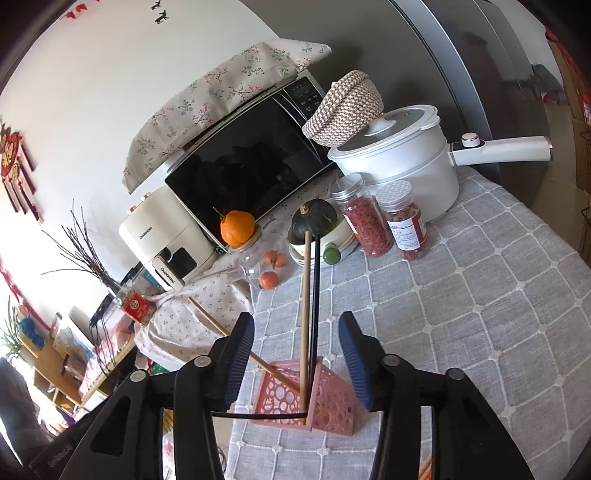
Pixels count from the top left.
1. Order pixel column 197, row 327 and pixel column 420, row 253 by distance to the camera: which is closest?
Pixel column 420, row 253
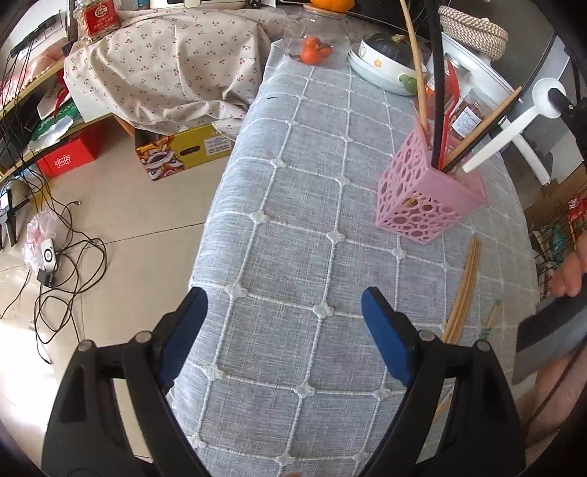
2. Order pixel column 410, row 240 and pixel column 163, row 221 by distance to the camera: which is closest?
Pixel column 410, row 240
